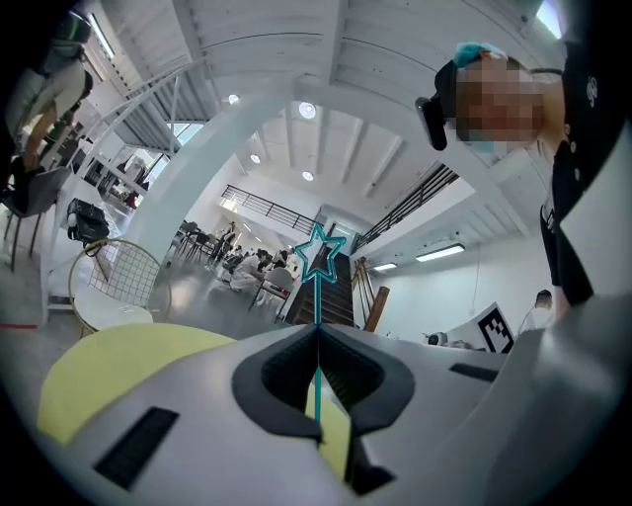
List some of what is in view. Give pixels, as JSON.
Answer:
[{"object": "shaft", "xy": [318, 300]}]

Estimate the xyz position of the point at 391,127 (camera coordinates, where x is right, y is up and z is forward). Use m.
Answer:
(0.725, 1.205, 1.104)

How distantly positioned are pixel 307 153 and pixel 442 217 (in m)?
6.337

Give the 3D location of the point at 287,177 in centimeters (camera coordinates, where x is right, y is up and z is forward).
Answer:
(-145.7, 387.2, 713.1)

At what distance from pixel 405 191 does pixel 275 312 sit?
6584 millimetres

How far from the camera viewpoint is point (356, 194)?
7159mm

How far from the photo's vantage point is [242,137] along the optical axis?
2.999 feet

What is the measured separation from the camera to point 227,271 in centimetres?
276.8

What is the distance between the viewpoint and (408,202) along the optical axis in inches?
128.96

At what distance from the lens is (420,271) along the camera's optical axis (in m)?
3.414

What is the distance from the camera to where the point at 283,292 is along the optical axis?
7.376 feet

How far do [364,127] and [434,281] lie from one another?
17.131 ft

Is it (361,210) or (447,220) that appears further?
(361,210)

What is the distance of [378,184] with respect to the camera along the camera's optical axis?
20.268 feet

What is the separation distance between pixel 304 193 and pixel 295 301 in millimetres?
5960

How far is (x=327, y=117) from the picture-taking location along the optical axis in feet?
13.842

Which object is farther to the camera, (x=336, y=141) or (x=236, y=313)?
(x=336, y=141)

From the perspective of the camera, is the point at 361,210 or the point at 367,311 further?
the point at 361,210
